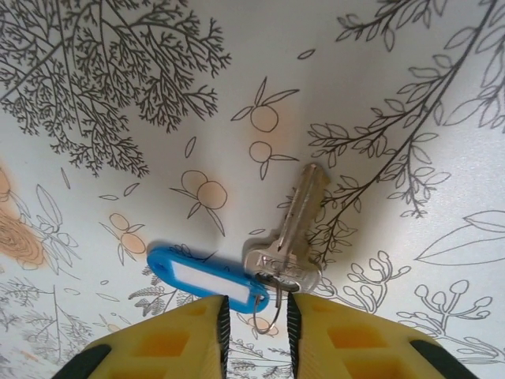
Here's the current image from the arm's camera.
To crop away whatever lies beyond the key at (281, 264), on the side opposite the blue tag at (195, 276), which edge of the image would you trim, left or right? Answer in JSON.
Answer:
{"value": "right"}
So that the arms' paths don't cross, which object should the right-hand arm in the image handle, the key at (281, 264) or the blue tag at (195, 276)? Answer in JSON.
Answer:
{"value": "the key"}
